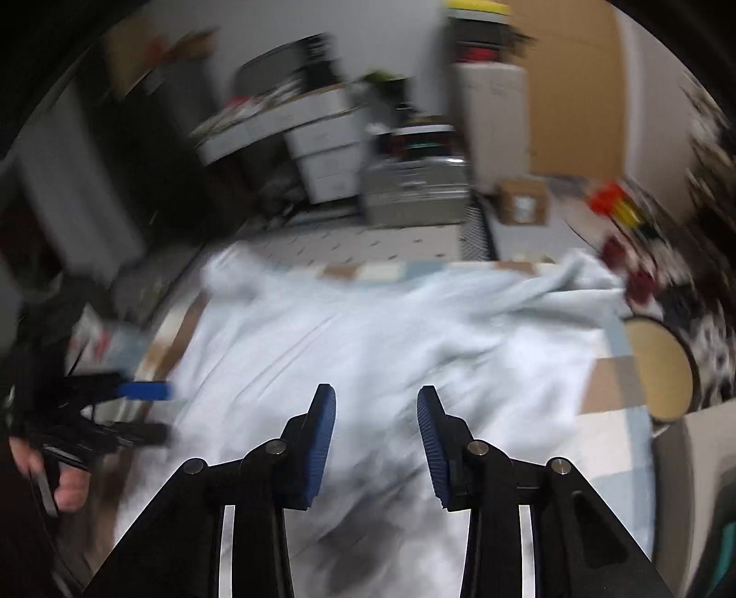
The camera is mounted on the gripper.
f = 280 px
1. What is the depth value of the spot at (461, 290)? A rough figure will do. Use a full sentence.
Seen from the camera, the spot at (461, 290) lies at a depth of 277 mm.
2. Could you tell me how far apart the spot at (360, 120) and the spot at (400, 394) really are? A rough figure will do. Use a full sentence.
Taking depth into account, the spot at (360, 120) and the spot at (400, 394) are 1505 mm apart.
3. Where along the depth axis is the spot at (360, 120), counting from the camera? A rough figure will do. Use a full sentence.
From the look of it, the spot at (360, 120) is 1238 mm from the camera.
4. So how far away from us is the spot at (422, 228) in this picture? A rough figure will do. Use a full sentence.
The photo places the spot at (422, 228) at a depth of 1234 mm.
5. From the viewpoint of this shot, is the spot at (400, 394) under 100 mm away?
nope
